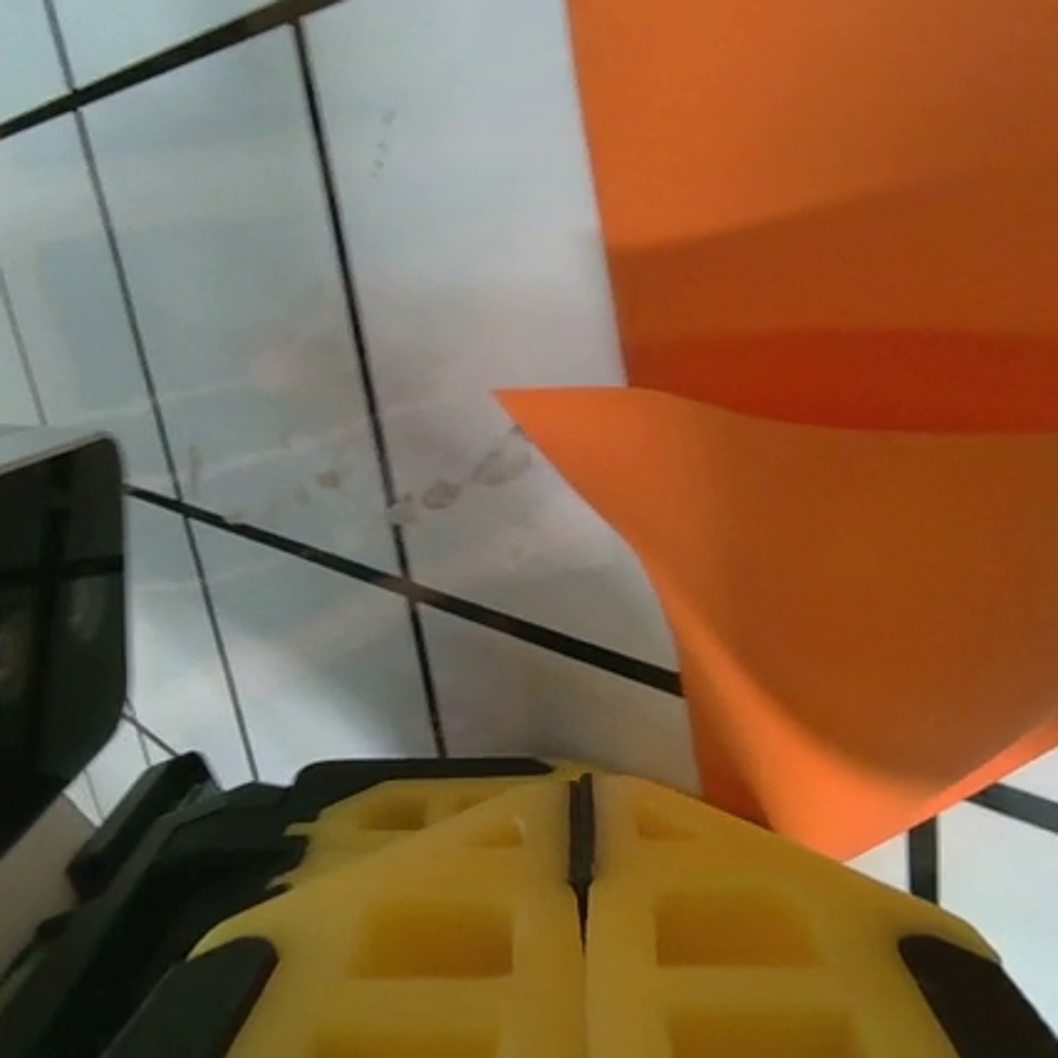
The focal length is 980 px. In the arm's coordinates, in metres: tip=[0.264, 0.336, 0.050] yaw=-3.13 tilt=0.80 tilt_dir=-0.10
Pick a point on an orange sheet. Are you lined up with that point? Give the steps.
Orange sheet: pixel (972, 159)
Going straight down, the gripper lands at: (776, 696)
Offset right in the image ≈ 0.013 m
Offset up in the image ≈ 0.060 m
Image right, in the arm's axes = (cos(yaw), sin(yaw)) = (cos(-3.13), sin(-3.13)) = (-1.000, -0.012)
Image up, in the arm's axes = (-sin(yaw), cos(yaw)) = (0.012, -1.000)
Move = offset right × image right + offset up × image up = 0.013 × (-1.000, -0.012) + 0.060 × (0.012, -1.000) = (-0.012, -0.060) m
Goal = tip + move = (0.264, 0.336) + (-0.012, -0.060) = (0.252, 0.276) m
Distance to move = √((-0.012)² + (-0.060)²) = 0.061 m
Lined up (within 0.02 m)? 0.061 ≥ 0.02, so no
